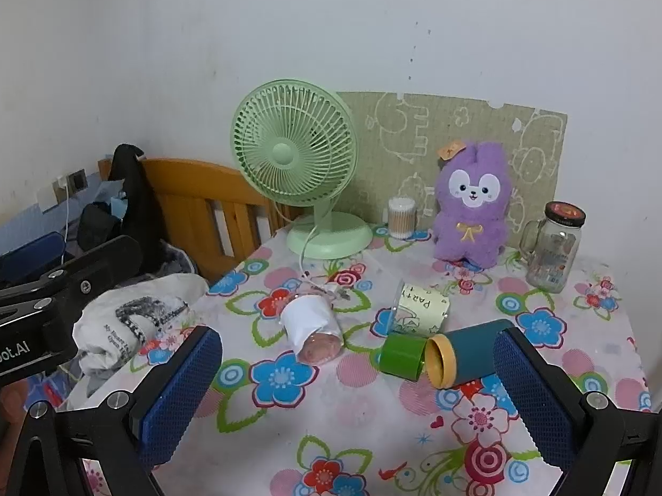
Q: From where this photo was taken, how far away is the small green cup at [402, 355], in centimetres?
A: Its depth is about 34.9 centimetres.
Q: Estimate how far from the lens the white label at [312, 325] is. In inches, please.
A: Approximately 14.5 inches.
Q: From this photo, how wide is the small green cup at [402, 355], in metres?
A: About 0.054 metres across.
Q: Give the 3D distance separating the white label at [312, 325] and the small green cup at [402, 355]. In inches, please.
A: Just about 4.3 inches.
